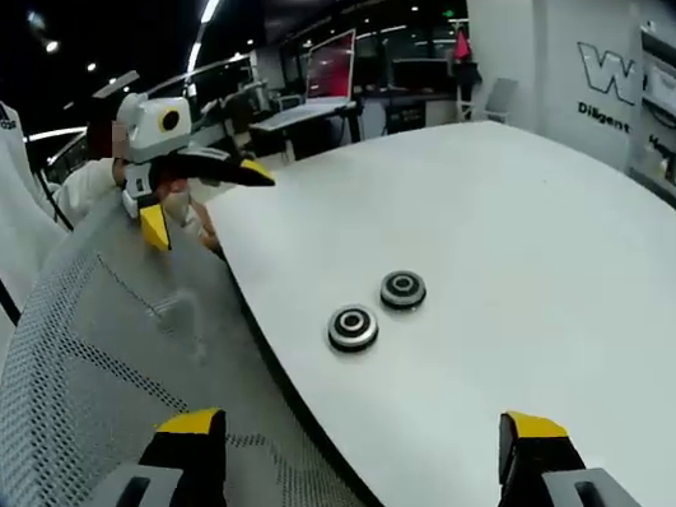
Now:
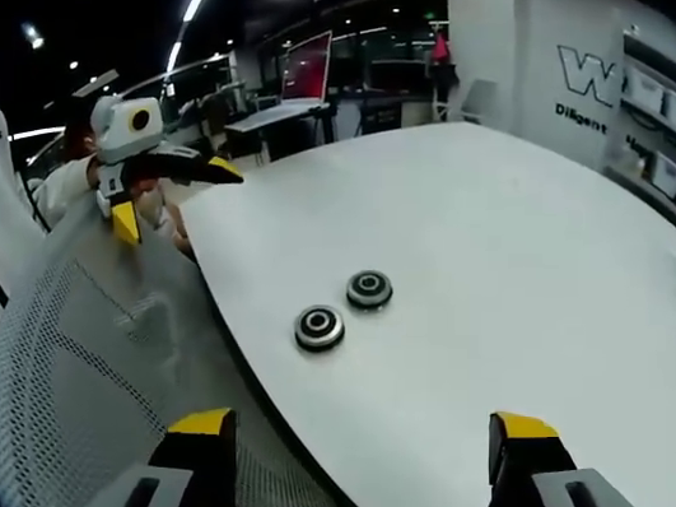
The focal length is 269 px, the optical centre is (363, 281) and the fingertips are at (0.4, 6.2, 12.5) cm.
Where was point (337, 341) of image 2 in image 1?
[370, 341]
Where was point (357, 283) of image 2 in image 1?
[390, 283]
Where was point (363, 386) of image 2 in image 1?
[396, 388]
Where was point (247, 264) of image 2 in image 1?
[278, 263]
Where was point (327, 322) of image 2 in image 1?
[361, 323]
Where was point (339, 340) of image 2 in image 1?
[372, 341]
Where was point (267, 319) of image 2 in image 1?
[300, 317]
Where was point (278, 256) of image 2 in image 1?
[309, 255]
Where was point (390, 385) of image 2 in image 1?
[423, 387]
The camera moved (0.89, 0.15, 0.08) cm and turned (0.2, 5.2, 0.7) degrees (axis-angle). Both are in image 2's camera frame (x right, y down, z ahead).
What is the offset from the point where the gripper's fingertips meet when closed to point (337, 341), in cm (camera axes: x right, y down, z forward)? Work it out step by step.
Match in image 1: (370, 341)
Lens distortion: small
Without the rotation = (370, 341) rotated by (-0.2, -5.2, -0.7) degrees = (346, 342)
Disparity in x = 346 - 337 = 9 px, too small to triangulate
Depth by eye ~ 22.3 cm
Right of the camera = (x - centre x) * depth / focal length = (337 - 363) * 22.3 / 269 = -2.2 cm
Down from the camera = (y - centre y) * depth / focal length = (341 - 281) * 22.3 / 269 = 5.0 cm
From the fingertips = (right, down, depth) - fingertips = (-2.2, 5.0, 22.3) - (0.4, 6.2, 12.5) = (-2.6, -1.2, 9.8) cm
Would closing now pinch that exact spot? no
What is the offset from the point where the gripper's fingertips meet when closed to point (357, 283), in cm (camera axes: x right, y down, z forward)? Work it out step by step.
Match in image 1: (390, 283)
Lens distortion: small
Without the rotation = (390, 283) rotated by (-0.2, -5.2, -0.7) degrees = (366, 284)
Disparity in x = 366 - 357 = 9 px, too small to triangulate
Depth by eye ~ 25.7 cm
Right of the camera = (x - centre x) * depth / focal length = (357 - 363) * 25.7 / 269 = -0.6 cm
Down from the camera = (y - centre y) * depth / focal length = (283 - 281) * 25.7 / 269 = 0.2 cm
From the fingertips = (right, down, depth) - fingertips = (-0.6, 0.2, 25.7) - (0.4, 6.2, 12.5) = (-1.0, -6.0, 13.2) cm
Would closing now pinch that exact spot? no
